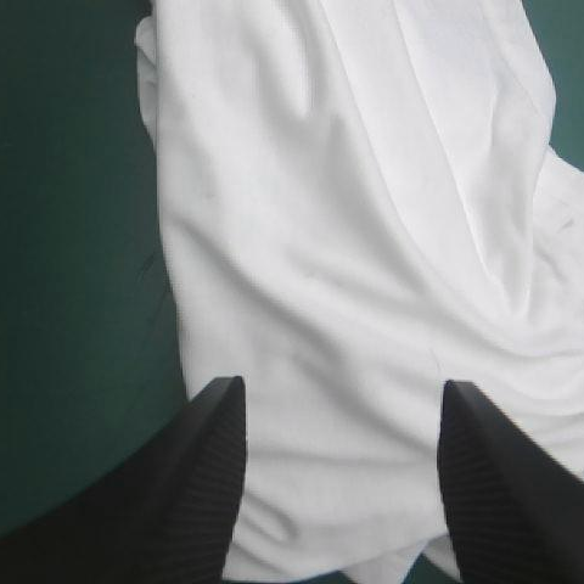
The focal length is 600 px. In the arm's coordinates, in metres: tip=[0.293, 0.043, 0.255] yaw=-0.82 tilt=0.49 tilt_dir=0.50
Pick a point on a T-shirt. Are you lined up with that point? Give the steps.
T-shirt: at (352, 243)
Spot straight below the gripper: (293, 369)
Offset right in the picture ≈ 0.024 m
Offset up in the picture ≈ 0.057 m
Picture right, in the arm's axes = (cos(yaw), sin(yaw)) = (cos(-0.82), sin(-0.82)) = (0.682, -0.731)
Picture up, in the arm's axes = (-sin(yaw), cos(yaw)) = (0.731, 0.682)
Move = offset right * picture right + offset up * picture up = 0.024 * (0.682, -0.731) + 0.057 * (0.731, 0.682) = (0.058, 0.021) m
Goal = tip + move = (0.293, 0.043) + (0.058, 0.021) = (0.351, 0.064) m
Distance to move = sqrt(0.058^2 + 0.021^2) = 0.062 m
Lined up (within 0.02 m)? 0.062 >= 0.02, so no
